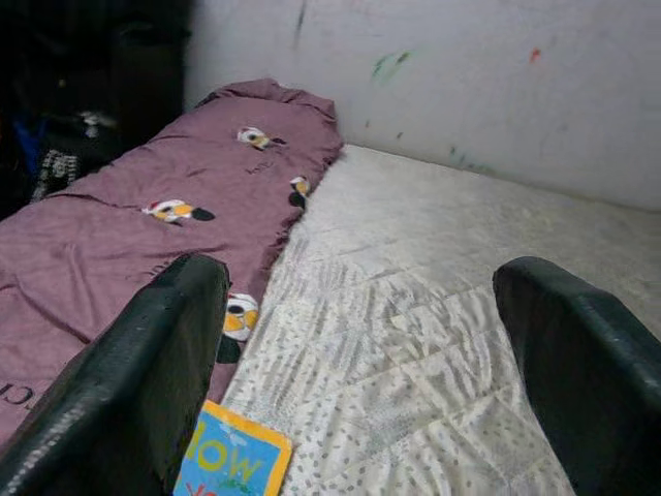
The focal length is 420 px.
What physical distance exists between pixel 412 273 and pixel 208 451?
496 millimetres

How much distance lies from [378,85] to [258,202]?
0.691 metres

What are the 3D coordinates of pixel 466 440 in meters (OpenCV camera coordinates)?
(0.165, 0.239, 0.509)

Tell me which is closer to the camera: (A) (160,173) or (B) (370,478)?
(B) (370,478)

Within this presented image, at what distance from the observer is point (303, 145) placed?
1.209 meters

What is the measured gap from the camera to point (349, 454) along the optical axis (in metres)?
0.472

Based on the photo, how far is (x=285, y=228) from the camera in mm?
846

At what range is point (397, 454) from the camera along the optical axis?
0.481 meters

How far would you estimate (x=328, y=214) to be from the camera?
96.4cm

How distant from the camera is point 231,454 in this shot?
0.437m

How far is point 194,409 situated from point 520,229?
1.101 m

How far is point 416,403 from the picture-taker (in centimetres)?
54.7

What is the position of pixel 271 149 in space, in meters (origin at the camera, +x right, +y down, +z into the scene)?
(-0.166, -0.265, 1.182)

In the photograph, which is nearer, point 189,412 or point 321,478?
point 189,412

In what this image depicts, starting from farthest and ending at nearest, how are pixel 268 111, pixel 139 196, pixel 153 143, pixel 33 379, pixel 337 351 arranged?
pixel 268 111
pixel 153 143
pixel 139 196
pixel 337 351
pixel 33 379

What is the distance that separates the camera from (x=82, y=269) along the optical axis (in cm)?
62.9

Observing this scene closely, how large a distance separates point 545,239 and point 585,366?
1.083m

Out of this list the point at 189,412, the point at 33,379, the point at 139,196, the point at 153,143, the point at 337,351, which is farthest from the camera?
the point at 153,143

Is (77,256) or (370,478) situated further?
(77,256)

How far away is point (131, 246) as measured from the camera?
2.295ft

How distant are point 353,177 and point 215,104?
19.69 inches

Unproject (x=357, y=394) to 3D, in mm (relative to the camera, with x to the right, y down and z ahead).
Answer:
(36, 195, 545)

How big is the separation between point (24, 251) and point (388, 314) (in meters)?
0.579
